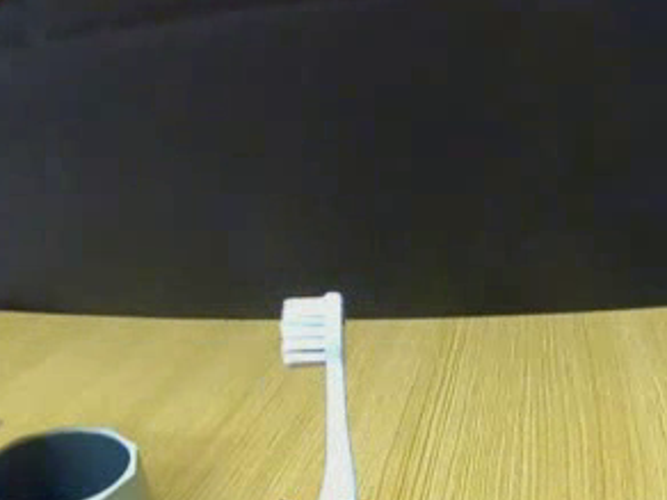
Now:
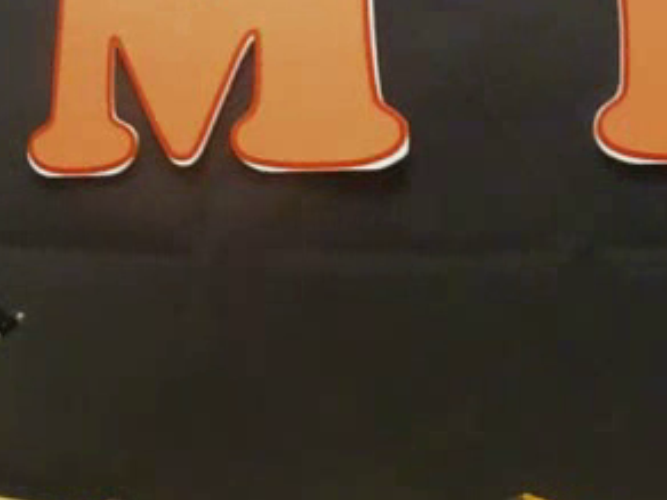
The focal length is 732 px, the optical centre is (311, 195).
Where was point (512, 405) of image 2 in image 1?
out of view
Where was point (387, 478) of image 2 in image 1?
[616, 239]
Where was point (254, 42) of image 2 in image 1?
out of view
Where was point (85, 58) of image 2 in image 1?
out of view
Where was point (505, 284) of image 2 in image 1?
out of view
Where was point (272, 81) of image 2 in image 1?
out of view
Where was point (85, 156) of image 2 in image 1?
out of view
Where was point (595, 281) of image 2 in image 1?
out of view
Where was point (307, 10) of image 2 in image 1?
out of view
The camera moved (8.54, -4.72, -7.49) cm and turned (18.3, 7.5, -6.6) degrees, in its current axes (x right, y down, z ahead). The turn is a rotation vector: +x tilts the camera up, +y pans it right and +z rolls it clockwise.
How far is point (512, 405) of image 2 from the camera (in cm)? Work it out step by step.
In image 1: out of view, so can't triangulate
Depth ~ 56.4 cm
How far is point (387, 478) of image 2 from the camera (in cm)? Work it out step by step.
In image 1: (616, 239)
Lens distortion: too large to triangulate
Depth ~ 58.6 cm
